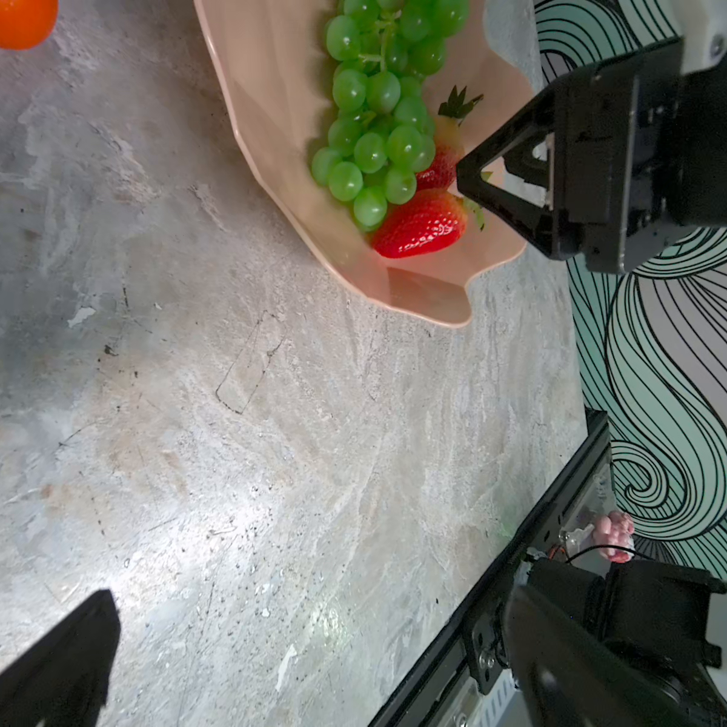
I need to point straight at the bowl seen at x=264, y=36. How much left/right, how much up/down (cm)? left by 2.5 / up by 13.7
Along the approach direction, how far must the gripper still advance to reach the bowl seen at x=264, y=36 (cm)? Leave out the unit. 19.6
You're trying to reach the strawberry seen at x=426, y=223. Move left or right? right
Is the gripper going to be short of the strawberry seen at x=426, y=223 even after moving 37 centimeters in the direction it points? no
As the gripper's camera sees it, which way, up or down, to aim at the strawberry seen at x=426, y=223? up
